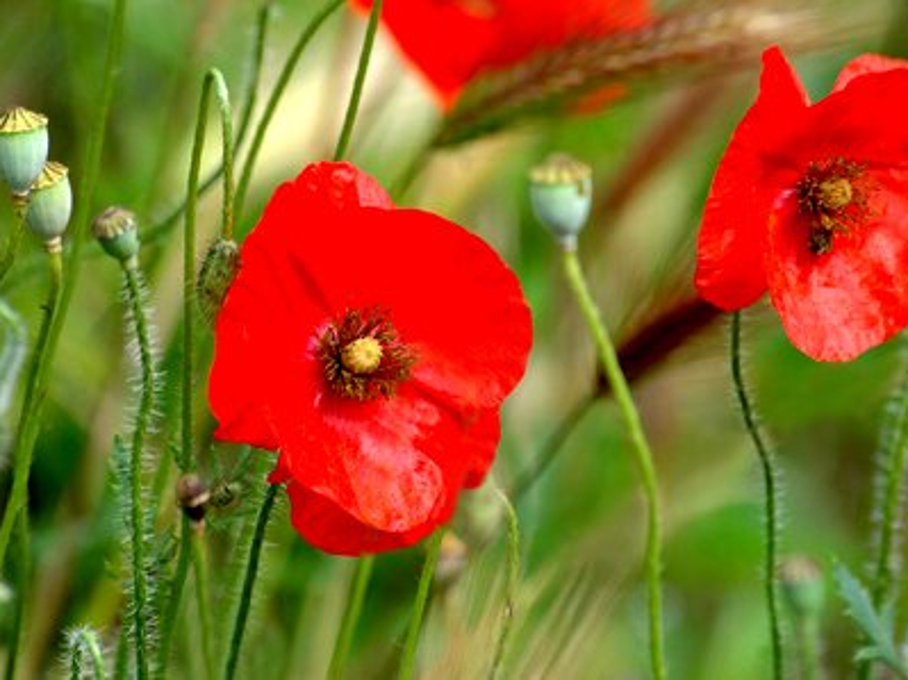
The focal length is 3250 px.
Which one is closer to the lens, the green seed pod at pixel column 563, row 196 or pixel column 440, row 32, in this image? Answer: Going with the green seed pod at pixel column 563, row 196.
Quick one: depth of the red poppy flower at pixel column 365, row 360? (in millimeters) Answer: It's roughly 547 millimeters from the lens.
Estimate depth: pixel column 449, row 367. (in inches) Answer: 21.7 inches.
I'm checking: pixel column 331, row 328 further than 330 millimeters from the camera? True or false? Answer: True.
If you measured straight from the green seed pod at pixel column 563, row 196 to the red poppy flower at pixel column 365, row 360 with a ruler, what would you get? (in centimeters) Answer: About 5.0 centimeters, straight-line.
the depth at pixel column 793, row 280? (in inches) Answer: 22.3 inches, roughly.
